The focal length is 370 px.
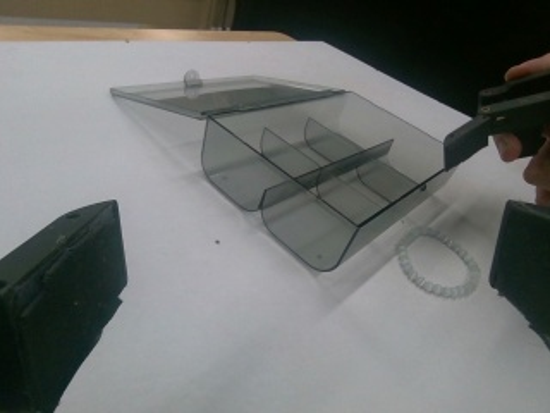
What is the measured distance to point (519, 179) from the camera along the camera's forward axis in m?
0.433

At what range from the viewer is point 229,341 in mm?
171

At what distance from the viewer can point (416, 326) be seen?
211mm

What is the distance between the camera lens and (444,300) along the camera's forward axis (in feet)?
0.771

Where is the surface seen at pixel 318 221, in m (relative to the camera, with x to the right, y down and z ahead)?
(0.024, 0.008, 0.206)

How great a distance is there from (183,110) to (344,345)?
0.230 meters

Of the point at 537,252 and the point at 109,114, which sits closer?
the point at 537,252

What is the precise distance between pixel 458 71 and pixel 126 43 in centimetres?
74.7

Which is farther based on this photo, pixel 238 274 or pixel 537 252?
pixel 238 274

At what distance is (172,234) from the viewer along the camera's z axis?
0.213m

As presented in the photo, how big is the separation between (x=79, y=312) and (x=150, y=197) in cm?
17.1

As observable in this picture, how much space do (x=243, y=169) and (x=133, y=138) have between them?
0.101m

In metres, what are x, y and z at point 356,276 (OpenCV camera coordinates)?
(0.050, 0.043, 0.229)

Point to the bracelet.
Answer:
(435,262)

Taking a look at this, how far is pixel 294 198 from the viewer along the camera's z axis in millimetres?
213

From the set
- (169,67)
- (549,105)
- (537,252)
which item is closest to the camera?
(537,252)

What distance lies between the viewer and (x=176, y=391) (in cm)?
14.7

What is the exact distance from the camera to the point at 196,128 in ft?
1.042
